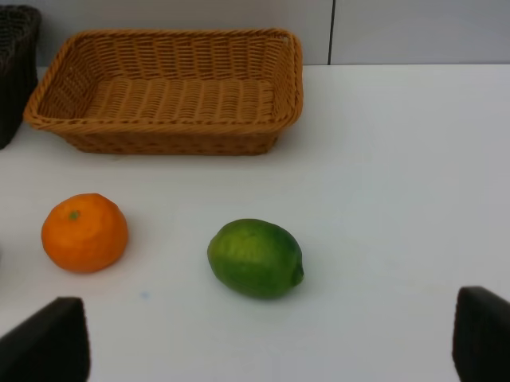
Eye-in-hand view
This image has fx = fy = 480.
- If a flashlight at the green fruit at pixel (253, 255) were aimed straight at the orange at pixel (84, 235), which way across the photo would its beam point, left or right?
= left
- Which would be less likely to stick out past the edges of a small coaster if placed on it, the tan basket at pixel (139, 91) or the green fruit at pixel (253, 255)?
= the green fruit
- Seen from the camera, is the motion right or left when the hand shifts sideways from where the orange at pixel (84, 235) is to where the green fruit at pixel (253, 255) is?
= right
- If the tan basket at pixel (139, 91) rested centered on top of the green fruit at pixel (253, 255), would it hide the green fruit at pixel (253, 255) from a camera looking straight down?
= yes
